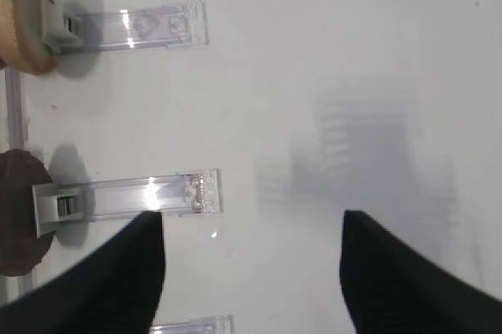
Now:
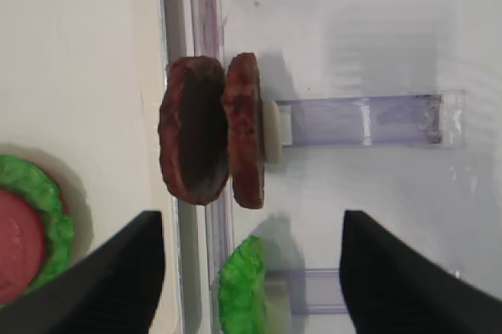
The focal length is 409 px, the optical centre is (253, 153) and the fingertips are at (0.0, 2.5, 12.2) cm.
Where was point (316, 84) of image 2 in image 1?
[104, 169]
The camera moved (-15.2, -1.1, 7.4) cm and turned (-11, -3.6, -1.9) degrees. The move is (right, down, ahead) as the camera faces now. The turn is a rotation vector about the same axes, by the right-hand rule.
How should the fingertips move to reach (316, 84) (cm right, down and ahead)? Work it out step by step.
Match in image 1: (104, 169)
Lens distortion: small
Corrected for the turn = (104, 169) rotated by (11, 3.6, 1.9) degrees = (132, 86)
Shift in x = 132 - 316 = -184 px
Pixels from centre = 132 - 253 = -121 px
Depth = (focal length * move right - pixels from centre * move ahead) / shift = (409 * (-15.2) - (-121) * 7.4) / (-184) = (-6216.8 - (-895.4)) / (-184) = -5321.4 / (-184) = 28.9 cm
Right of the camera = (x - centre x) * depth / focal length = (316 - 253) * 28.9 / 409 = 4.5 cm
Down from the camera = (y - centre y) * depth / focal length = (84 - 153) * 28.9 / 409 = -4.9 cm
Offset = (right, down, depth) - fingertips = (4.5, -4.9, 28.9) - (0.0, 2.5, 12.2) = (4.5, -7.4, 16.7) cm
Between the fingers? no
